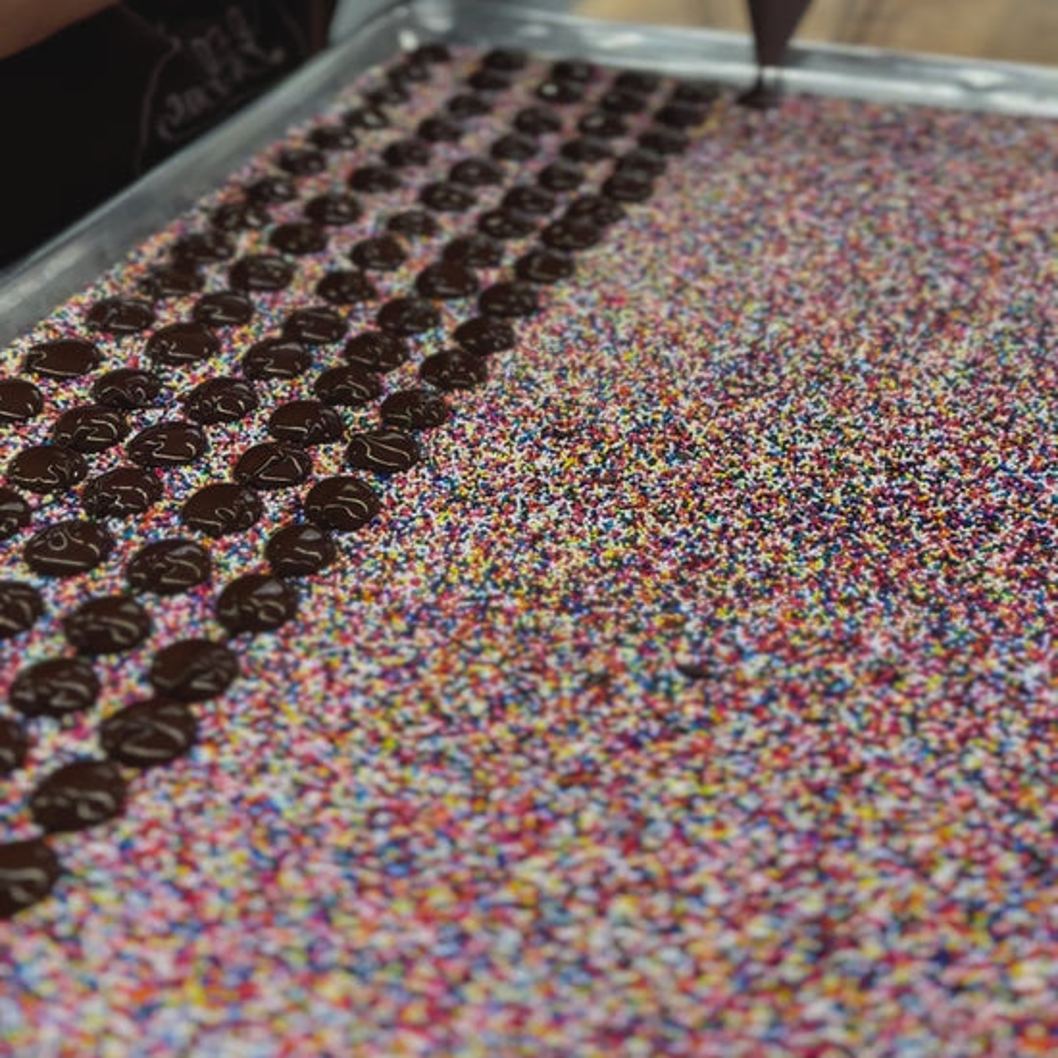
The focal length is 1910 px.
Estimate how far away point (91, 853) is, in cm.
45.8
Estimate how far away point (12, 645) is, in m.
0.510
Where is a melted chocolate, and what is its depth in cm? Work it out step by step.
Location: (77, 797)
Edge pixels: (31, 812), (124, 780)
Apparent size = sqrt((124 - 31)^2 + (812 - 780)^2) = 98 px
Actual size: about 2.4 cm
Depth = focal length * actual size / apparent size = 1910 * 2.4 / 98 = 46.8 cm
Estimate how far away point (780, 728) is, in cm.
49.0
